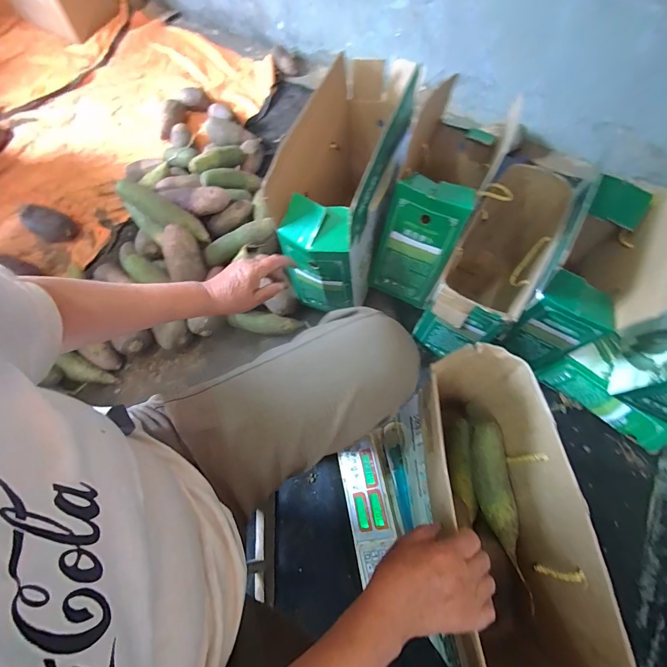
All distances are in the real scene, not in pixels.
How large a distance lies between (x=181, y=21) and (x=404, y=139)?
1.32 m

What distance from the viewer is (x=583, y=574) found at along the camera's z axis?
37.9 centimetres

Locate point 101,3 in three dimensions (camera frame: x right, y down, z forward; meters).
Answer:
(-0.818, -1.164, 1.238)

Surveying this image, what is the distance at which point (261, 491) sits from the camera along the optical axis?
0.41 metres

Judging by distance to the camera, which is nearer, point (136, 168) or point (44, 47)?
point (136, 168)

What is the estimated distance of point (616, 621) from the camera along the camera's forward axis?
34.4 centimetres

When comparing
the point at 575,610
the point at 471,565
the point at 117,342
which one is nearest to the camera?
the point at 471,565

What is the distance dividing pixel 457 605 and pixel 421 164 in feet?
2.55

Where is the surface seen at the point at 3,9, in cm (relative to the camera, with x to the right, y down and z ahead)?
(-121.1, -118.7, 128.8)

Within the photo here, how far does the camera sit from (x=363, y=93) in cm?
68.6

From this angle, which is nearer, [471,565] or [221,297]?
[471,565]

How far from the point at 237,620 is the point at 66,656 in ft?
0.58

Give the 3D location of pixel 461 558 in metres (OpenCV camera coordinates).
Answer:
(0.125, 0.220, 0.343)

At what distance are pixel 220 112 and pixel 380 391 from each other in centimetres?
110.3

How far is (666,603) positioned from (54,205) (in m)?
1.59

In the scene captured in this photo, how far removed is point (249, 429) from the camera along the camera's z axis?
0.38 meters

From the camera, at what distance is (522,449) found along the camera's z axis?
476 mm

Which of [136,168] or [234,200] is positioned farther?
[136,168]

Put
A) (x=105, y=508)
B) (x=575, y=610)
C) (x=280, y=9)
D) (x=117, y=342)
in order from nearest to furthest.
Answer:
(x=105, y=508), (x=575, y=610), (x=117, y=342), (x=280, y=9)

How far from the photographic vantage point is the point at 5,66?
117.7cm

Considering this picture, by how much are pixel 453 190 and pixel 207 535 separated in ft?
2.01

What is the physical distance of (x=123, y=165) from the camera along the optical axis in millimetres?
1052

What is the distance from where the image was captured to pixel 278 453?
1.247 ft
